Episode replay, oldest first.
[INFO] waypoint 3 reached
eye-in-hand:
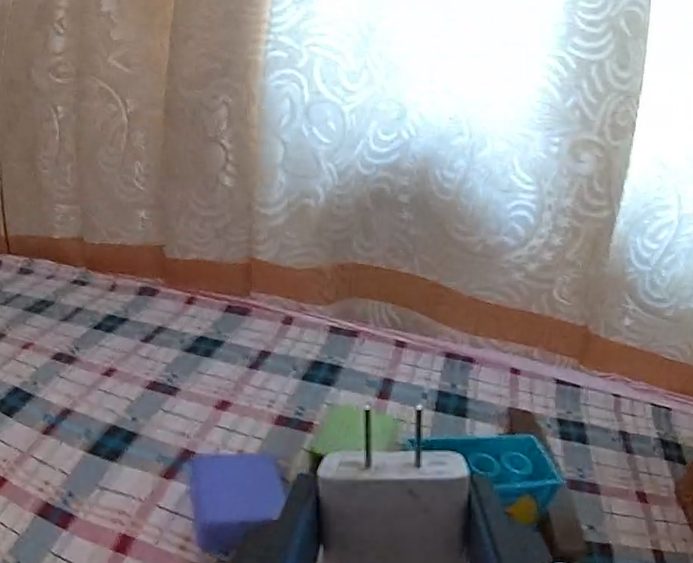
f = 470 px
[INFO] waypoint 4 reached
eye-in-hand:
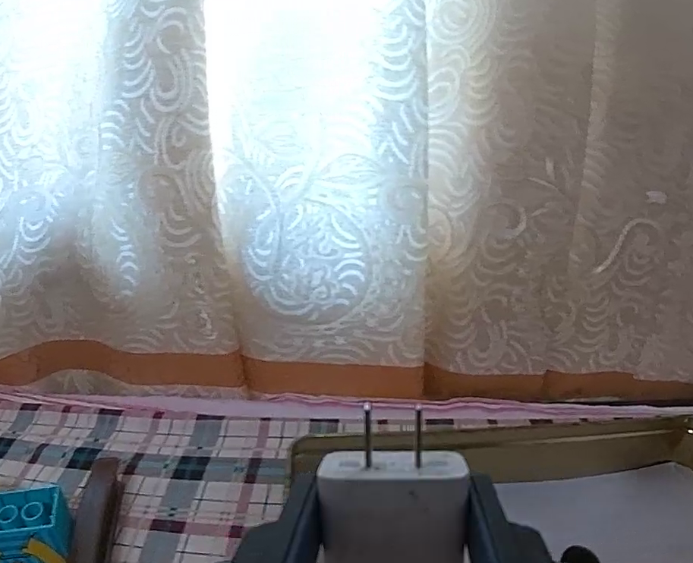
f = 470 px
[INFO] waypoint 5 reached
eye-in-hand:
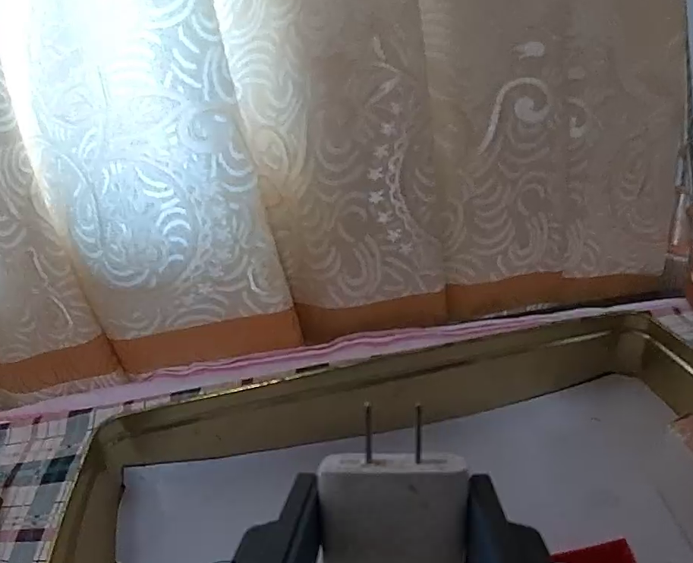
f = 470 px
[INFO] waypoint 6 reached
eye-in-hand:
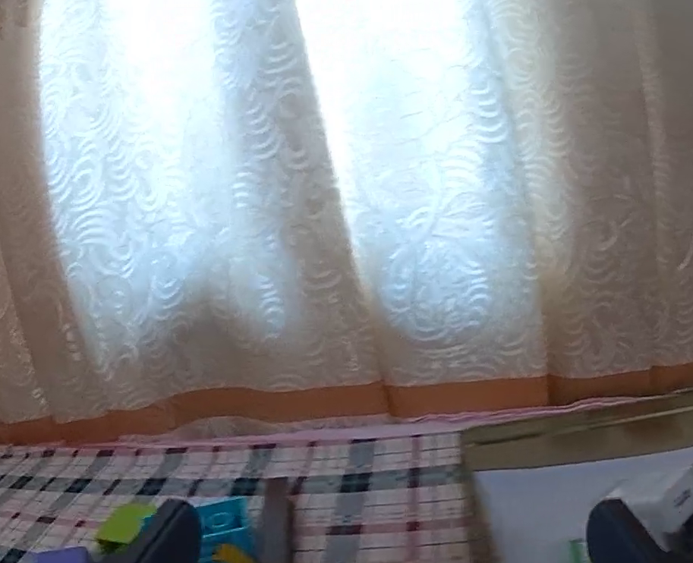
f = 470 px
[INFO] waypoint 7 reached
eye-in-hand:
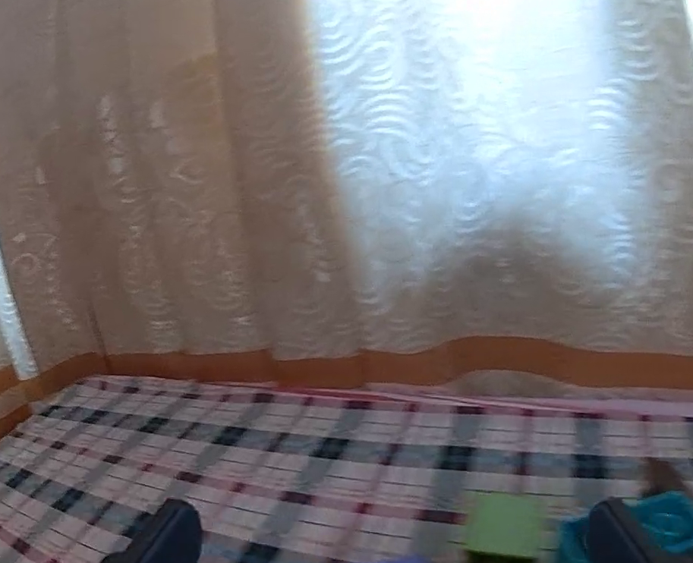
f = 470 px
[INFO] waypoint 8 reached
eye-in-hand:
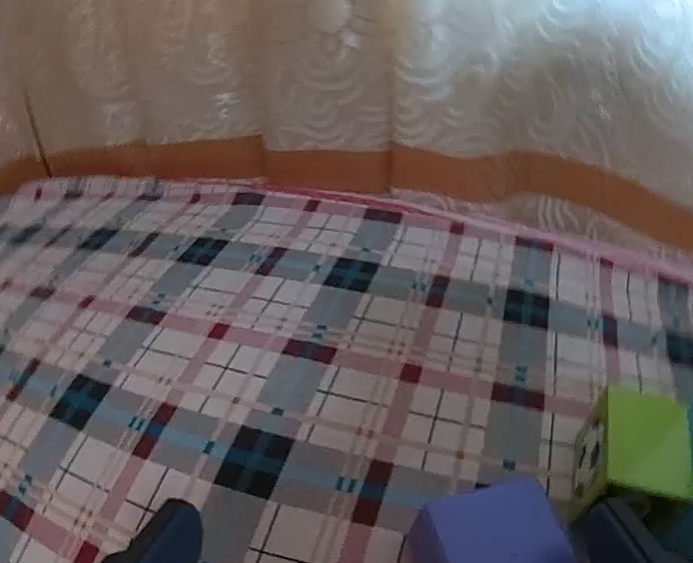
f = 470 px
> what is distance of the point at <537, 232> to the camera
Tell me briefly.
It's about 25.5 cm away.
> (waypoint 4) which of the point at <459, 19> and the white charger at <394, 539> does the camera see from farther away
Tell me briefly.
The point at <459, 19>.
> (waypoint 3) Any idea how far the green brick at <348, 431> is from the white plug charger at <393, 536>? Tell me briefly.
Around 10.0 cm, point to point.
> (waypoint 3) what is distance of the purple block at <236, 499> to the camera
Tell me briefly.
16.5 cm, roughly.
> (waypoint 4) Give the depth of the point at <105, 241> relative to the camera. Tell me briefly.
I'd estimate 32.1 cm.
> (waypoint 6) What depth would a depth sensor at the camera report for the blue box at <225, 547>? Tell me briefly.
20.2 cm or so.
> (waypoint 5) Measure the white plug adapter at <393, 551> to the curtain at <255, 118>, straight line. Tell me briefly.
It's about 25.0 cm.
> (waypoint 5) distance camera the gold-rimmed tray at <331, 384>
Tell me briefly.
That's 21.2 cm.
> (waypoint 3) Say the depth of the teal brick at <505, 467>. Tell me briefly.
Looks like 17.2 cm.
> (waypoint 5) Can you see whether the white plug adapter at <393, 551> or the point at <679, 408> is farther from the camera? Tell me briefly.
The point at <679, 408> is the more distant one.
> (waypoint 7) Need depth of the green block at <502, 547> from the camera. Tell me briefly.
15.7 cm or so.
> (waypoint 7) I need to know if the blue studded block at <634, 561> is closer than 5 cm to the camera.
no
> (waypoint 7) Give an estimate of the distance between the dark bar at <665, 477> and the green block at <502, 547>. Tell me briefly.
I'd say 11.1 cm.
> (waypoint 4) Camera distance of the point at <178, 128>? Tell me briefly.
I'd estimate 28.0 cm.
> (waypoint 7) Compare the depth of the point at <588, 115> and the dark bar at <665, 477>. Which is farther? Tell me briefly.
The point at <588, 115>, by depth.
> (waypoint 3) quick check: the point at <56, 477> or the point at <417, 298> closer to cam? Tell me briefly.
The point at <56, 477>, by the look of it.
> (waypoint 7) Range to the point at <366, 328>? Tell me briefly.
That's 35.4 cm.
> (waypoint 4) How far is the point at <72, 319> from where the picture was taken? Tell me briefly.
Somewhere near 36.1 cm.
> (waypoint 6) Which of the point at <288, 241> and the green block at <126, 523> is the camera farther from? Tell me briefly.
The point at <288, 241> sits farther back.
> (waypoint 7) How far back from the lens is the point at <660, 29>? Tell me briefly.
The depth is 21.1 cm.
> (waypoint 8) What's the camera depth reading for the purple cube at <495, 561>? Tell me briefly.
It's roughly 9.6 cm from the lens.
